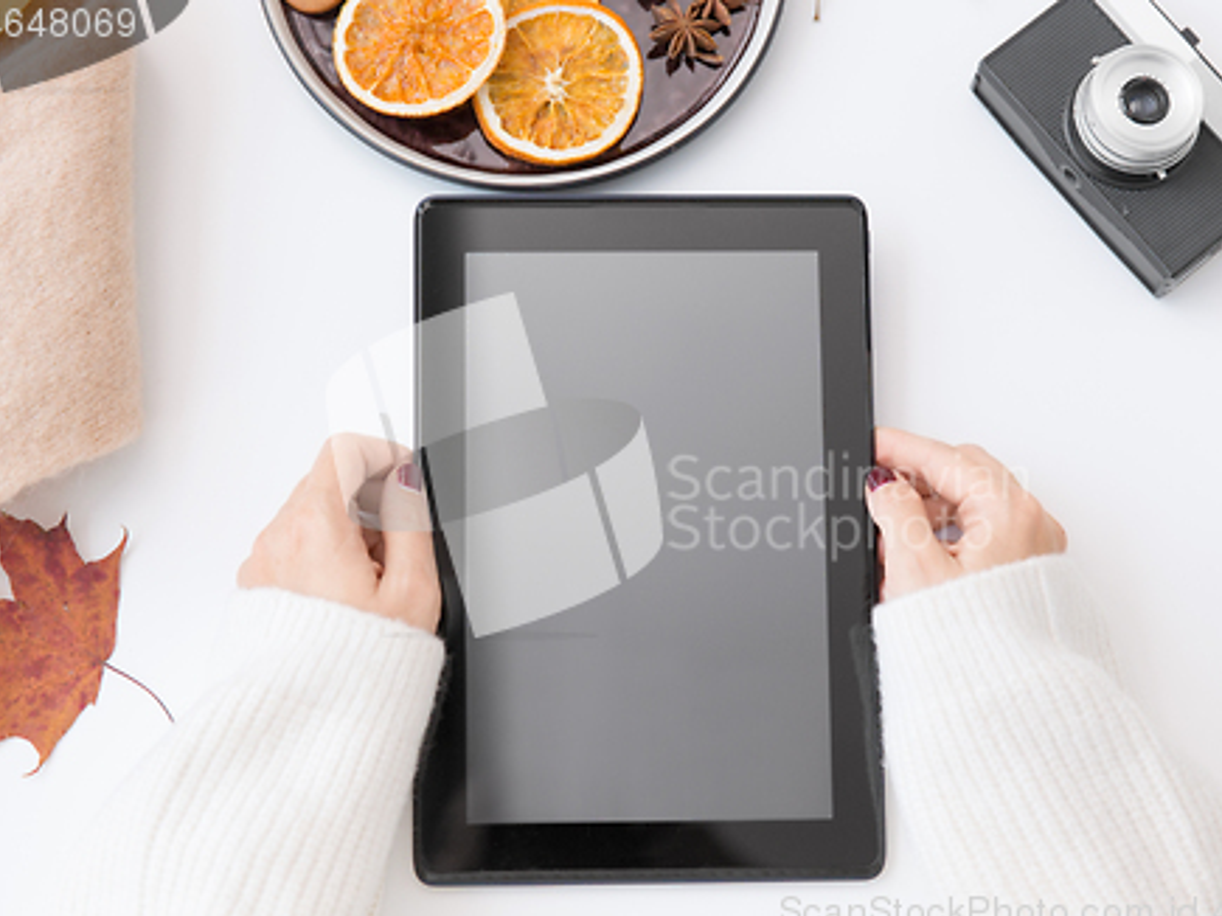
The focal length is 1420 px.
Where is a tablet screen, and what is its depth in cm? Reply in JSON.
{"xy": [667, 583], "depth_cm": 47.7}
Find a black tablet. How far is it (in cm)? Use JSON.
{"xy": [647, 540], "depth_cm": 47.8}
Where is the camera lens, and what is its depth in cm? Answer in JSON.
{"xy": [1139, 110], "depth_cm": 47.1}
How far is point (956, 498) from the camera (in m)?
0.475
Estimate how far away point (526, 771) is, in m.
0.465
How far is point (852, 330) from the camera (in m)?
0.481
